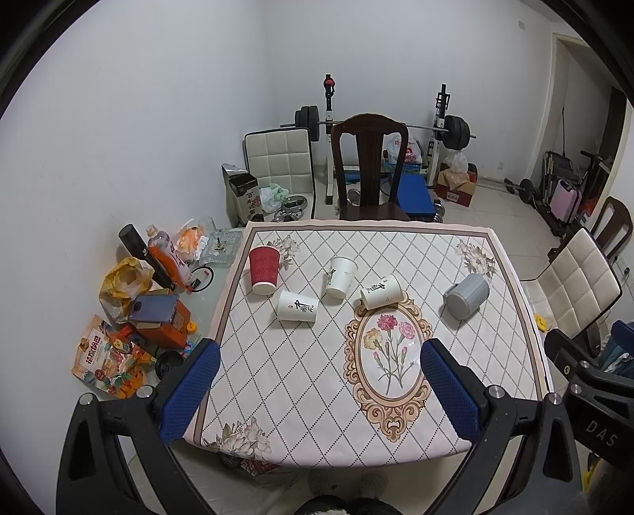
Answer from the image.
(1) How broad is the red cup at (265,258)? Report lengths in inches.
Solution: It's about 2.8 inches across.
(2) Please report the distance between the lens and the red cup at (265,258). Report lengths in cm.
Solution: Maybe 61.5 centimetres.
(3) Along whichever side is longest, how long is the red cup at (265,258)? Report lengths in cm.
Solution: close to 12.8 centimetres
